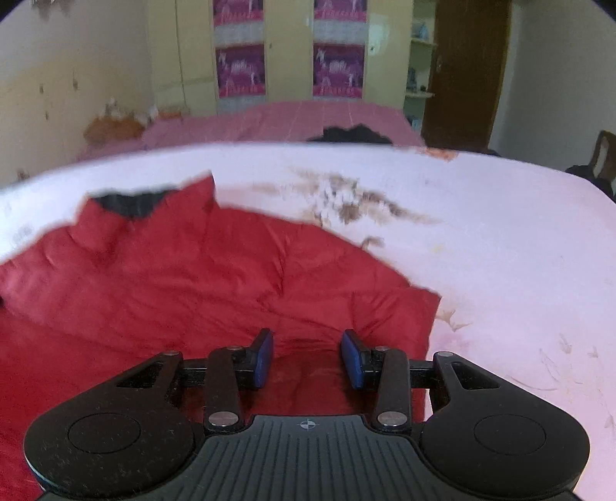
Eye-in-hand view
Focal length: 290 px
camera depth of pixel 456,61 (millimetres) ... 1916
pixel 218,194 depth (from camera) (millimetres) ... 311
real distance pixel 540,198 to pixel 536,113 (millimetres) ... 2474
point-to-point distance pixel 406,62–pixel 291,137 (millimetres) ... 1394
